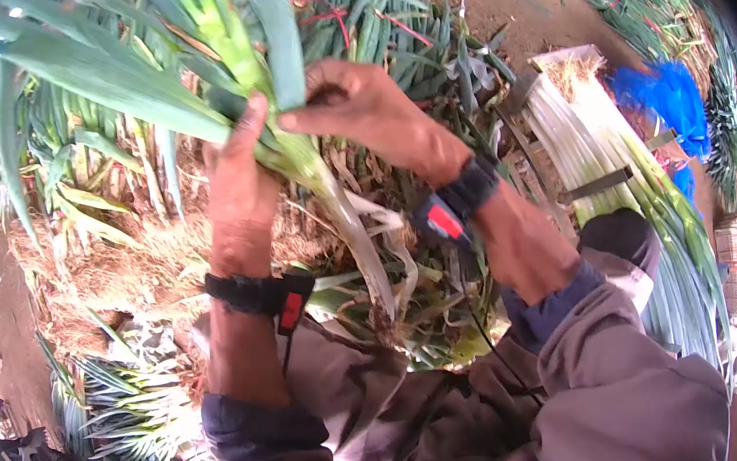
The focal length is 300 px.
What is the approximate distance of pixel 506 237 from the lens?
10.74 inches

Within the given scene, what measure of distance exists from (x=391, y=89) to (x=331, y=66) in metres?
0.06

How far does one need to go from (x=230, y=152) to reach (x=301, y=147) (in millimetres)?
65

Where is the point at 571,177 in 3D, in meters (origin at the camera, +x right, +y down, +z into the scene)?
(0.472, -0.131, 0.570)

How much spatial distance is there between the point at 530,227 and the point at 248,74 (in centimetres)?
29.3

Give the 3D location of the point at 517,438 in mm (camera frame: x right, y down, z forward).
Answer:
(201, 256, 278)

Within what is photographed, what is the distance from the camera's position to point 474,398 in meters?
0.37

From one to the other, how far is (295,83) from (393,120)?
8.8 centimetres

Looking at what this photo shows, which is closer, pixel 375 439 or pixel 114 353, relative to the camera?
pixel 375 439

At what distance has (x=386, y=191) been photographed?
69.4 cm

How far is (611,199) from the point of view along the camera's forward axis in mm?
464

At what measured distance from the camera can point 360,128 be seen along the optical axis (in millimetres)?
242

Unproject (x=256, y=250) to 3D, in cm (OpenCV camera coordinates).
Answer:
(-10.8, 1.9, 27.4)

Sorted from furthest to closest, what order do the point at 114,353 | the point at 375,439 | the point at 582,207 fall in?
the point at 114,353
the point at 582,207
the point at 375,439

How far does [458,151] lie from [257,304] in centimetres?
23.3

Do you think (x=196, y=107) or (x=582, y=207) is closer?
(x=196, y=107)

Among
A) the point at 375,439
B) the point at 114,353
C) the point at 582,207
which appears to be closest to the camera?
the point at 375,439

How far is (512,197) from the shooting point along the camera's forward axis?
0.26 meters

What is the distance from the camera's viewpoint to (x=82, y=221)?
413mm

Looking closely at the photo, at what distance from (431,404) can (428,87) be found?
2.453ft

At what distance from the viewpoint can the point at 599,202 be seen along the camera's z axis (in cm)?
49.8

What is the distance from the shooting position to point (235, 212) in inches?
9.87
